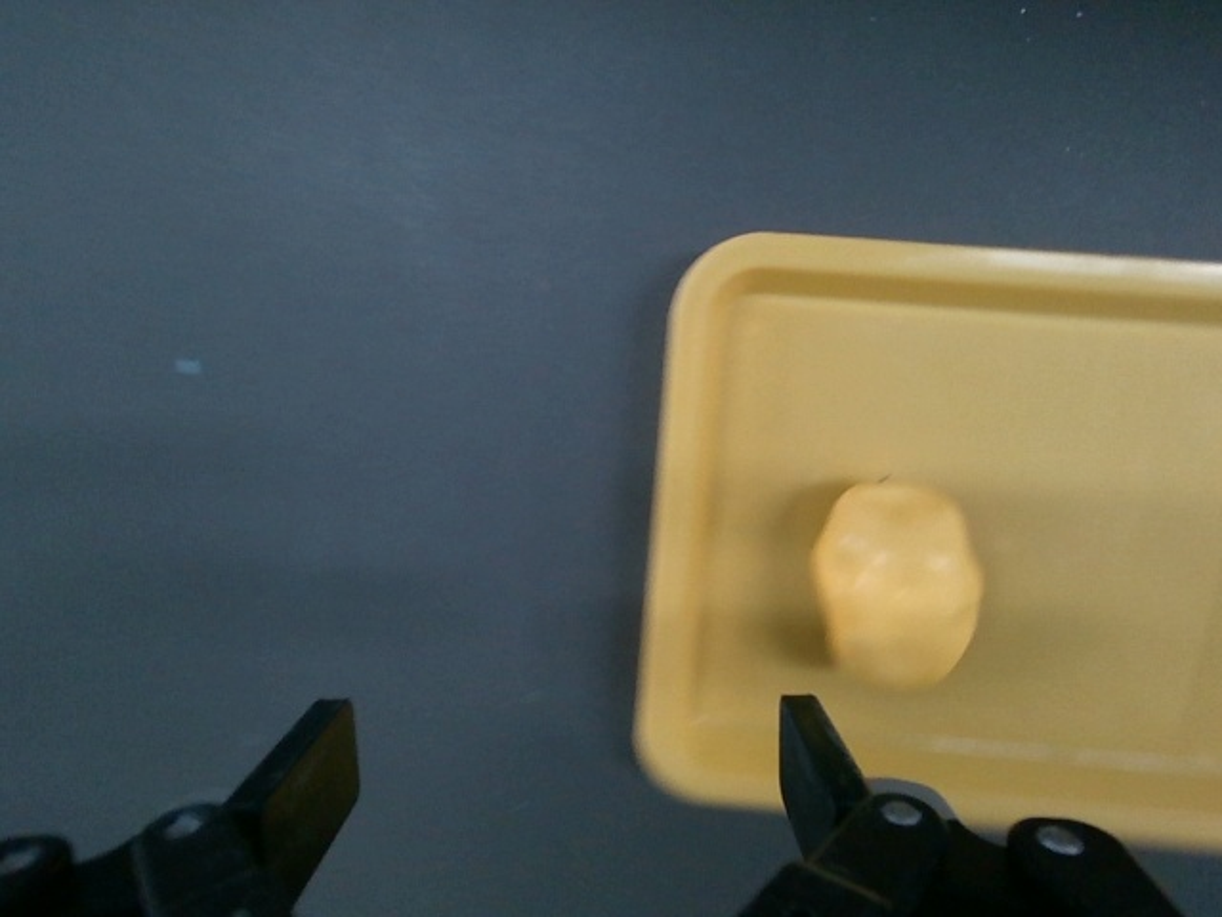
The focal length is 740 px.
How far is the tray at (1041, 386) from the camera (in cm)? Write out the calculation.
Actual span ~ 25.3 cm
Edges: (928, 784), (965, 248)
Span in pixels = sqrt((965 - 928)**2 + (784 - 248)**2) = 537 px
Distance from the camera = focal length * actual span / span in pixels = 740 * 25.3 / 537 = 34.9 cm
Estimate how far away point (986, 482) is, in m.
0.346
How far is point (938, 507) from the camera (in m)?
0.310
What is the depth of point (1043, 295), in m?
0.318
